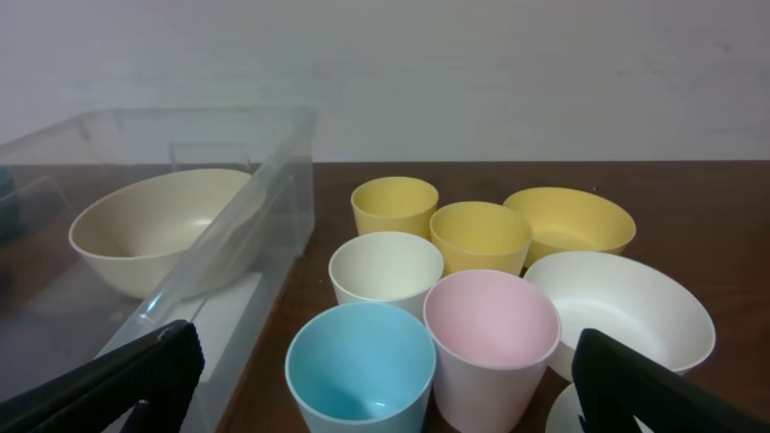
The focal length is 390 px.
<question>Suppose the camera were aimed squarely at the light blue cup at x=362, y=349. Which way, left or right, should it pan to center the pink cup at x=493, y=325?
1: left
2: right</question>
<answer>2</answer>
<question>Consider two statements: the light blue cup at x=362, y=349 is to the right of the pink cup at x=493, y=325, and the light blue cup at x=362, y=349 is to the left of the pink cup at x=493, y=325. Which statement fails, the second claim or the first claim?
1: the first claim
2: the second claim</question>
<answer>1</answer>
